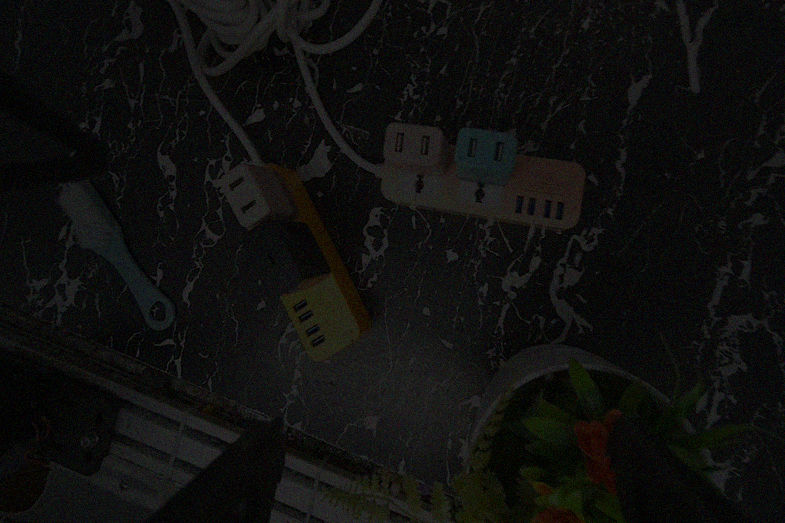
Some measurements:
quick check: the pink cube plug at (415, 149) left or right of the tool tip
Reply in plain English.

Left, as far as I can tell.

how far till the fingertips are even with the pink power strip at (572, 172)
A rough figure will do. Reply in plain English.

Something like 21 cm.

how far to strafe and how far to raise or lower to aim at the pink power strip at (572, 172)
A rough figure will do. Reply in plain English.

Correction is 9 cm to the right and 0 cm up.

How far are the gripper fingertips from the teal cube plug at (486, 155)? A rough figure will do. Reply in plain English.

Distance is 18 cm.

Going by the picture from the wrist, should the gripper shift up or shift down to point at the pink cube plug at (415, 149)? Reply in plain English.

I'd say up.

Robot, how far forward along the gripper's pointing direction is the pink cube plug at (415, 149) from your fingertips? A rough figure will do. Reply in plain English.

The pink cube plug at (415, 149) is 18 cm ahead.

